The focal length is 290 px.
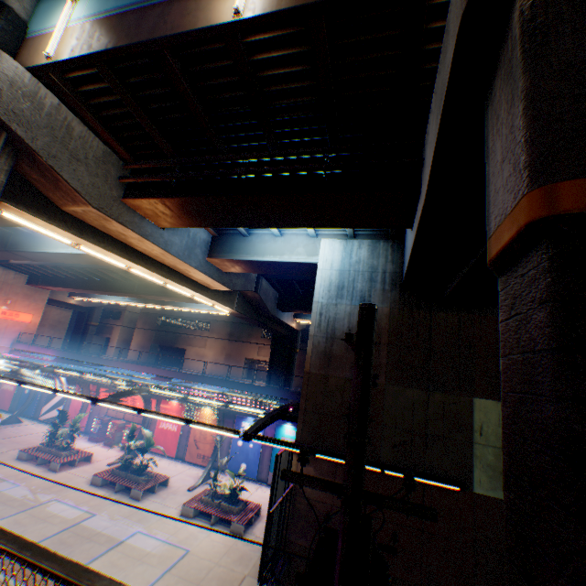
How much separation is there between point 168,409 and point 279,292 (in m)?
14.5

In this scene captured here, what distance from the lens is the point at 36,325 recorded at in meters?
36.1

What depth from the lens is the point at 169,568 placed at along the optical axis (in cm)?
1266

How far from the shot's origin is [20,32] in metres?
7.62

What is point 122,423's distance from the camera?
26406 millimetres

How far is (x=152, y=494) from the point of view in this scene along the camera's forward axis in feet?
61.0

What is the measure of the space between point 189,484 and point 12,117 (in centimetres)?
2247

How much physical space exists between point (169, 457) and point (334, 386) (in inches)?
818

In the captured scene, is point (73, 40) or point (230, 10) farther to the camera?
point (73, 40)

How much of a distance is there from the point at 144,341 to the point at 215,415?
1401 inches

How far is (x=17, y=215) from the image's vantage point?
29.5 ft

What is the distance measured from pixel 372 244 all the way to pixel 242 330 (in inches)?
1541

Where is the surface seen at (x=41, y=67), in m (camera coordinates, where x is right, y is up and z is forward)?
(-6.18, 5.55, 7.20)

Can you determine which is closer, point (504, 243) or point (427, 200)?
point (504, 243)

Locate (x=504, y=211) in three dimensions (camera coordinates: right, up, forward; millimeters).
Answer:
(2410, 925, 3346)

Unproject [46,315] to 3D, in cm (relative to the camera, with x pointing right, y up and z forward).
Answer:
(-3350, -305, 3978)

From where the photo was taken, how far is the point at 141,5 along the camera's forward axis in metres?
6.65

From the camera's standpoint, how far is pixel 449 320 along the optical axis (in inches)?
444

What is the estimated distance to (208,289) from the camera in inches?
707

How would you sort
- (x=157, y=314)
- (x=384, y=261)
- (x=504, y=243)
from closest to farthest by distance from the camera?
1. (x=504, y=243)
2. (x=384, y=261)
3. (x=157, y=314)

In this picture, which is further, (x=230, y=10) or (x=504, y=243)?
(x=230, y=10)

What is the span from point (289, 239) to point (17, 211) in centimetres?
968

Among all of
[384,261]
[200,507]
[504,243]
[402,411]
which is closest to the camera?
[504,243]
